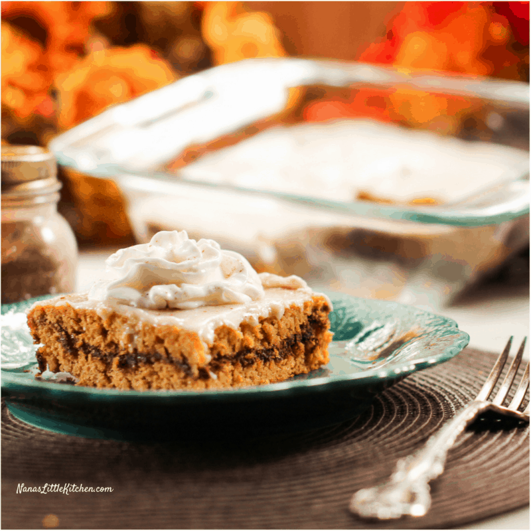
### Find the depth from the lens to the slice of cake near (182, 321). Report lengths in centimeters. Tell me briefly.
Approximately 33.5 cm.

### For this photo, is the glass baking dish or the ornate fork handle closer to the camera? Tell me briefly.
The ornate fork handle sits closer.

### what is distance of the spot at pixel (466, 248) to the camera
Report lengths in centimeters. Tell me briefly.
About 50.0 cm.

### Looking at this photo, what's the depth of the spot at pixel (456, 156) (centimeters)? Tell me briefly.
About 57.4 cm from the camera.

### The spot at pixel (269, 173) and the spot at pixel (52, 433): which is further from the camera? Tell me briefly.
The spot at pixel (269, 173) sits farther back.

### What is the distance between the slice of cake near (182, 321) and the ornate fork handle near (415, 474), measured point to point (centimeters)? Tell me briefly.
Best guess: 9.0 cm.

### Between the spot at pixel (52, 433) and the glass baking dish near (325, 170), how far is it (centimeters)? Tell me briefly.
Estimated: 28.8 cm.

